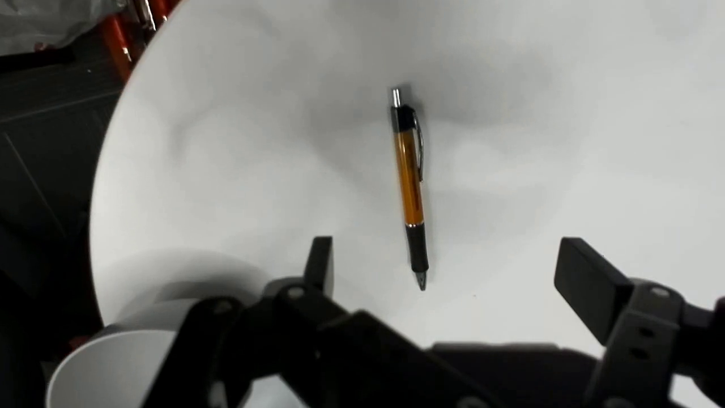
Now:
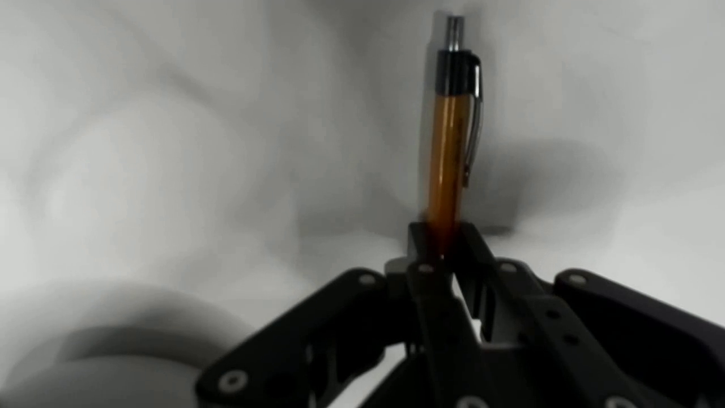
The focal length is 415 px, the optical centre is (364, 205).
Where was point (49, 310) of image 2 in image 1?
[154, 268]
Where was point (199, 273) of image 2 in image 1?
[253, 247]
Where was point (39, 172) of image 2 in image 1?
[162, 180]
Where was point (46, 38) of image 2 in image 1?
[181, 105]
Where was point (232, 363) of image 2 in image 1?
on the gripper
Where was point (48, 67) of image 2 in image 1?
[179, 120]
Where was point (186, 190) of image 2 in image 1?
[250, 194]
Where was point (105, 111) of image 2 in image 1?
[207, 146]
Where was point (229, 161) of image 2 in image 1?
[278, 178]
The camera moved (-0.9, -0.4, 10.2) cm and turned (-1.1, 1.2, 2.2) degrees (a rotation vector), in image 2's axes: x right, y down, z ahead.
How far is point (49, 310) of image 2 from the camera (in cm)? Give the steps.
Match in image 1: (154, 268)
Lens distortion: small
With the camera's turn undone = (154, 268) rotated by (1.1, -1.2, -2.2) degrees = (146, 269)
Shift in x = 146 − 49 = 97 px
Pixels from centre = 146 − 364 = -218 px
Depth = (focal length × move right − pixels from centre × move ahead) / shift = (415 × (-0.9) − (-218) × 10.2) / 97 = (-373.5 − (-2223.6)) / 97 = 1850.1 / 97 = 19.1 cm
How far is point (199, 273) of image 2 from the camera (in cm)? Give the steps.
Match in image 1: (253, 247)
Lens distortion: small
With the camera's turn undone = (253, 247) rotated by (1.1, -1.2, -2.2) degrees = (245, 244)
Shift in x = 245 − 199 = 46 px
Pixels from centre = 245 − 364 = -119 px
Depth = (focal length × move right − pixels from centre × move ahead) / shift = (415 × (-0.9) − (-119) × 10.2) / 46 = (-373.5 − (-1213.8)) / 46 = 840.3 / 46 = 18.3 cm
